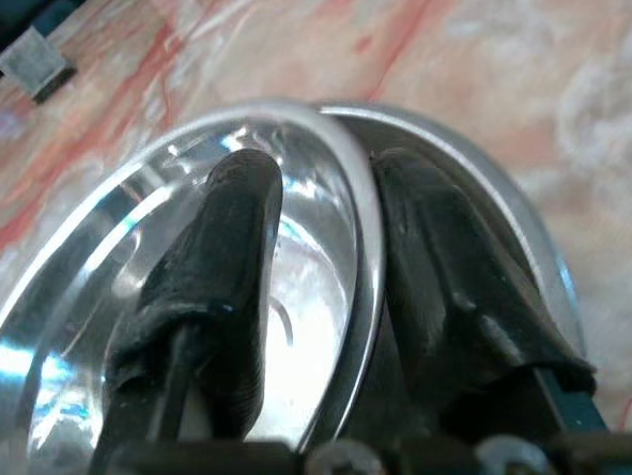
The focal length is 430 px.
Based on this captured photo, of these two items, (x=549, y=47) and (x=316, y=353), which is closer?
(x=316, y=353)

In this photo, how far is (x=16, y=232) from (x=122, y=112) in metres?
0.131

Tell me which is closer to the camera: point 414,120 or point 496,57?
point 414,120

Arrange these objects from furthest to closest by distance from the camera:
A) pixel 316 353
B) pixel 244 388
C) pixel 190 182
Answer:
pixel 190 182
pixel 316 353
pixel 244 388

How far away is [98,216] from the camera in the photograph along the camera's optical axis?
0.168 meters

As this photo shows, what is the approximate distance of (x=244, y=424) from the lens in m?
0.073

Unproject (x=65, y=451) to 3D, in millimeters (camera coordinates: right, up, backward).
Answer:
(-84, -72, -145)

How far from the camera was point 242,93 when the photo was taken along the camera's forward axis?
0.925ft

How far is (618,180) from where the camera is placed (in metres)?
0.130

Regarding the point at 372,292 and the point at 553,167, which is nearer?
the point at 372,292

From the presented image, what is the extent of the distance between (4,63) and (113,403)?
1.827ft

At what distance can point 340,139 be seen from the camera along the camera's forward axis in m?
0.106

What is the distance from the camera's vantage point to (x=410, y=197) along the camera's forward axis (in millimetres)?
76

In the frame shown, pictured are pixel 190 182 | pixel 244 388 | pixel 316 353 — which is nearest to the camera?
pixel 244 388

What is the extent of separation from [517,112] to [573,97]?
0.019m

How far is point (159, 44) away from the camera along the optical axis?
0.433 meters

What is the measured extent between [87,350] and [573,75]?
0.698 ft

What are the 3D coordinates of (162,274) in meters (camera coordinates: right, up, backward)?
(-0.023, -0.005, -0.064)

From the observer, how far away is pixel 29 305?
0.161m

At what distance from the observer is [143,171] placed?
16.3 centimetres

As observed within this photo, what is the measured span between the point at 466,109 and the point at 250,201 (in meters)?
0.136

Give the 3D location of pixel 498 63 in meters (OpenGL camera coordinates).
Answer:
(0.079, 0.075, -0.185)

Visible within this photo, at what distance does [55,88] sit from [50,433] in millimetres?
477
